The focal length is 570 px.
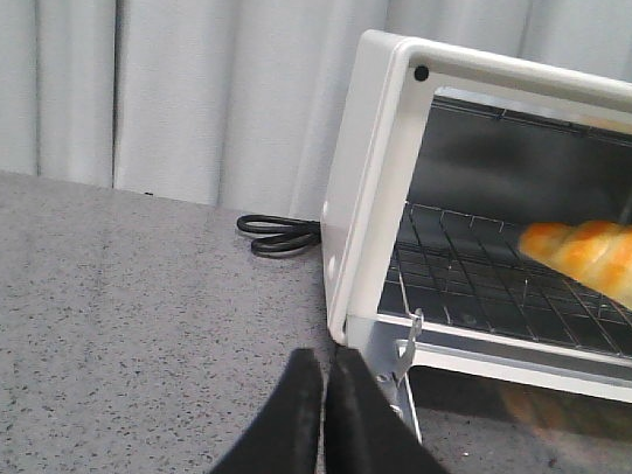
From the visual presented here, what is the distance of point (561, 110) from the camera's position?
0.313 m

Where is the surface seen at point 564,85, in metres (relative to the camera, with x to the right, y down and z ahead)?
(0.128, -0.078, 0.295)

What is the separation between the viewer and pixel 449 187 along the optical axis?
0.537m

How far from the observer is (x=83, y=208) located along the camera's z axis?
21.63 inches

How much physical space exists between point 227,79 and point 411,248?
0.255 m

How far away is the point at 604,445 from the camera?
1.132 ft

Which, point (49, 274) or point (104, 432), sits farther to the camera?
point (49, 274)

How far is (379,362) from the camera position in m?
0.312

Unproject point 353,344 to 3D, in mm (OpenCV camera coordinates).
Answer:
(21, 61, 324)

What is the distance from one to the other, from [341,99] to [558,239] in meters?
0.279

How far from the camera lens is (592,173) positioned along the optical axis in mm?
522

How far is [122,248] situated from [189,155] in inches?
6.08

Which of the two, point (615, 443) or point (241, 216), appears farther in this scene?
point (241, 216)

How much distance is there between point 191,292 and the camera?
17.17 inches

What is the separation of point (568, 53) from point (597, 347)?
11.86 inches

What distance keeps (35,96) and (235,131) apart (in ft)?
0.647

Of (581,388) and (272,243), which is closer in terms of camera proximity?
(581,388)

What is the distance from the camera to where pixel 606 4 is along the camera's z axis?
52.7 centimetres

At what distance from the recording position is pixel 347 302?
342 mm

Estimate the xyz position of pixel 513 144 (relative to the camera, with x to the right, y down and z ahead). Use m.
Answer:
(0.176, -0.083, 0.511)

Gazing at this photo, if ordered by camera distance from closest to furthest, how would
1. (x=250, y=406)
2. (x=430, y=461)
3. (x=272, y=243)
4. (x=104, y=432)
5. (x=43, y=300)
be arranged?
(x=430, y=461)
(x=104, y=432)
(x=250, y=406)
(x=43, y=300)
(x=272, y=243)

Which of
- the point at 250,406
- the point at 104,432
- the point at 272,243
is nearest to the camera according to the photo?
the point at 104,432

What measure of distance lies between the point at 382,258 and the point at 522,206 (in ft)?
0.895
